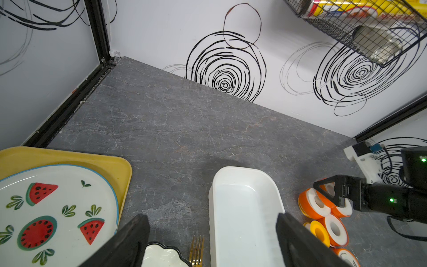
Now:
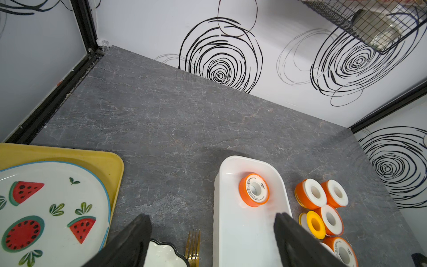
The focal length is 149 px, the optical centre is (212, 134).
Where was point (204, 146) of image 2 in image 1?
[208, 153]
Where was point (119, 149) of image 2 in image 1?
[128, 154]
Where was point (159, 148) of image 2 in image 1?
[166, 154]
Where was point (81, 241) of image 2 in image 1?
[90, 242]
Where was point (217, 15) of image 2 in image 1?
[223, 28]
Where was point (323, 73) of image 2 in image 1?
[326, 83]
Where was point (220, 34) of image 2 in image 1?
[225, 46]
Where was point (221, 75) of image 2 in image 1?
[225, 84]
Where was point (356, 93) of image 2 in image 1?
[360, 103]
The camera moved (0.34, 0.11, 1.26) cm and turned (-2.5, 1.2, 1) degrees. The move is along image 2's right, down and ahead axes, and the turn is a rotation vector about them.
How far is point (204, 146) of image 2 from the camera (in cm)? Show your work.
Match in image 1: (208, 153)
Lens distortion: small
Without the rotation = (208, 153) rotated by (2.5, -1.2, -1) degrees = (205, 147)
Disparity in x = 205 - 204 = 1 px, too small to triangulate
Depth ≈ 40.7 cm
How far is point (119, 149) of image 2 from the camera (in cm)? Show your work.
Match in image 1: (128, 154)
Lens distortion: small
Without the rotation = (128, 154) rotated by (2.5, -1.2, -1) degrees = (125, 149)
Disparity in x = 125 - 119 = 6 px, too small to triangulate
Depth ≈ 32.9 cm
